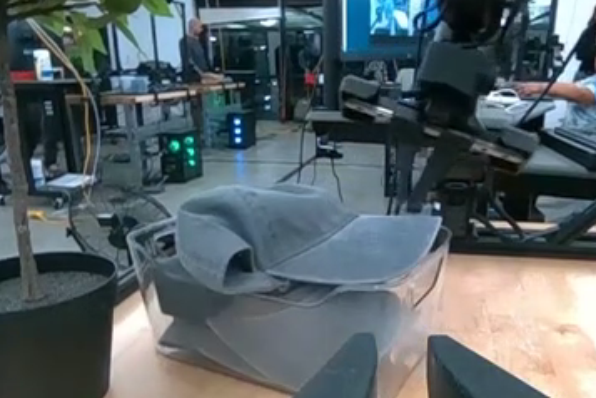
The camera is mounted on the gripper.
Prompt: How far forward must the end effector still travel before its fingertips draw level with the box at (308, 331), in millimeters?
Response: 241 mm

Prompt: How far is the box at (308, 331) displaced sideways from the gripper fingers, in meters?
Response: 0.037 m left

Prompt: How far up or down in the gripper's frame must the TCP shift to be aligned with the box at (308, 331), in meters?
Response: 0.123 m down

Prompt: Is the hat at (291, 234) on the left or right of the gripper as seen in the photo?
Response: Left

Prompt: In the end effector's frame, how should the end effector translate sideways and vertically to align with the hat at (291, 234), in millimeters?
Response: 55 mm left / 78 mm down

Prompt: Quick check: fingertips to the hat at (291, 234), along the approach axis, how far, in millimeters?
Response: 321 mm

